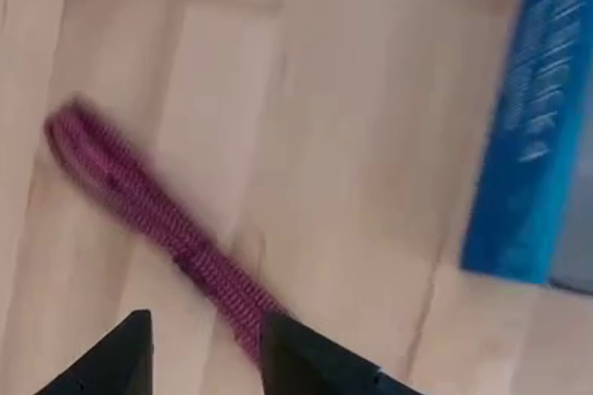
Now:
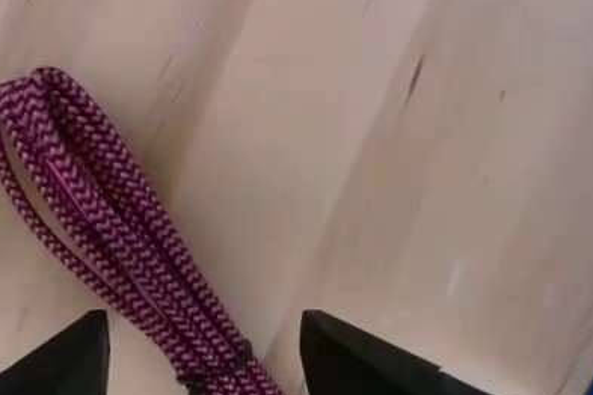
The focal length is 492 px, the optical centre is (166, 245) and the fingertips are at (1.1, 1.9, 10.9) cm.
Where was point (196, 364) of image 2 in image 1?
[185, 250]
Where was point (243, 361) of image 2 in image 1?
[213, 246]
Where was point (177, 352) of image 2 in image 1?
[172, 245]
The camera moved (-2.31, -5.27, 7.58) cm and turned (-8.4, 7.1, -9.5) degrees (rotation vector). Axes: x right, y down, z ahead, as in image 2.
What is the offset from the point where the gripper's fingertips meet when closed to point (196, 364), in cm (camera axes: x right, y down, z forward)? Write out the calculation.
Same point in image 1: (185, 250)
Lens distortion: small
Without the rotation = (185, 250) rotated by (8.4, -7.1, 9.5) degrees = (129, 176)
Shift in y = 176 - 364 = -188 px
Pixels from centre = 176 - 245 = -69 px
Depth = (focal length * move down - pixels from centre * move ahead) / shift = (492 * (-5.27) - (-69) * 7.58) / (-188) = (-2592.84 - (-523.02)) / (-188) = -2069.82 / (-188) = 11.0 cm
Right of the camera = (x - centre x) * depth / focal length = (196 - 166) * 11.0 / 492 = 0.7 cm
Down from the camera = (y - centre y) * depth / focal length = (364 - 245) * 11.0 / 492 = 2.7 cm
From the fingertips = (right, down, depth) - fingertips = (0.7, 2.7, 11.0) - (1.1, 1.9, 10.9) = (-0.4, 0.8, 0.1) cm
If I closed now, would that point be between the fingertips? yes
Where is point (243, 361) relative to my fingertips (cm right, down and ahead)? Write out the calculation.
Same point in image 1: (213, 246)
Lens distortion: small
Without the rotation = (213, 246) rotated by (8.4, -7.1, 9.5) degrees = (157, 177)
Shift in y = 177 - 361 = -184 px
Pixels from centre = 177 - 245 = -68 px
Depth = (focal length * move down - pixels from centre * move ahead) / shift = (492 * (-5.27) - (-68) * 7.58) / (-184) = (-2592.84 - (-515.44)) / (-184) = -2077.4 / (-184) = 11.3 cm
Right of the camera = (x - centre x) * depth / focal length = (243 - 166) * 11.3 / 492 = 1.8 cm
Down from the camera = (y - centre y) * depth / focal length = (361 - 245) * 11.3 / 492 = 2.7 cm
From the fingertips = (right, down, depth) - fingertips = (1.8, 2.7, 11.3) - (1.1, 1.9, 10.9) = (0.7, 0.8, 0.4) cm
If I closed now, would that point be between the fingertips? yes
